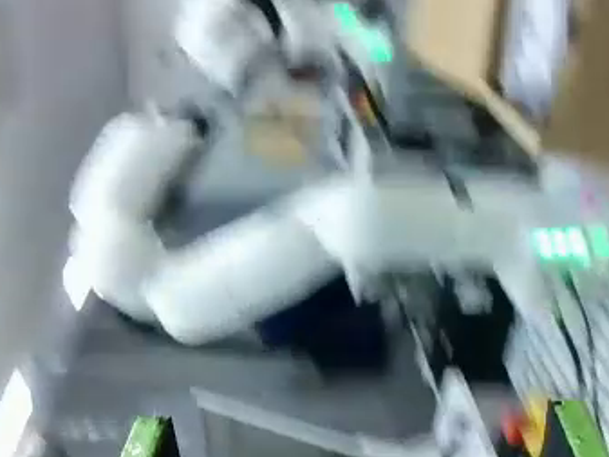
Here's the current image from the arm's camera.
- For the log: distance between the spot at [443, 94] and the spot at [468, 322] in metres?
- 0.88 m.
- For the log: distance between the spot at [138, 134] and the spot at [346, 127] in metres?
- 1.85 m.
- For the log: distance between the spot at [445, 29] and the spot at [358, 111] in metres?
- 1.74 m.
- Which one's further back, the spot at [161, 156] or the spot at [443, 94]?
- The spot at [443, 94].
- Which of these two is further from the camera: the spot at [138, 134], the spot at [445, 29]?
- The spot at [138, 134].
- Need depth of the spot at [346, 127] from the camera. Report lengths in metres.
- 2.76 m.
